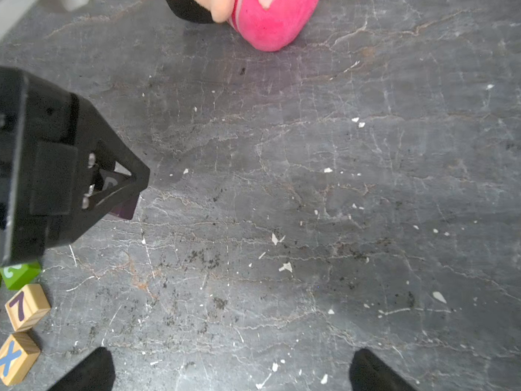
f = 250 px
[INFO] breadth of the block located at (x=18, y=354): 3 cm
